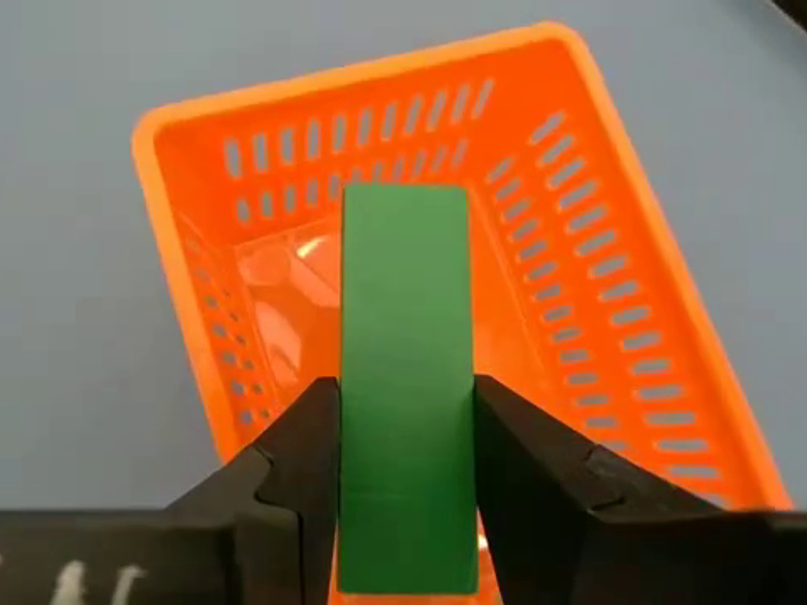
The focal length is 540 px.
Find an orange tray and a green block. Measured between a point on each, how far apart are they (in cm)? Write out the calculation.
Orange tray: at (227, 152), depth ≈ 12.7 cm
Green block: at (407, 303), depth ≈ 9.5 cm
Offset across the image ≈ 5.3 cm
Depth offset = 12.7 − 9.5 = 3.2 cm
Straight-line distance = √(offset across the image² + depth offset²) = √(5.3² + 3.2²) = 6.2 cm
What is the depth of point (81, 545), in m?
0.034
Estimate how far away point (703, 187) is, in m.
0.192
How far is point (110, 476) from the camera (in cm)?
15.0
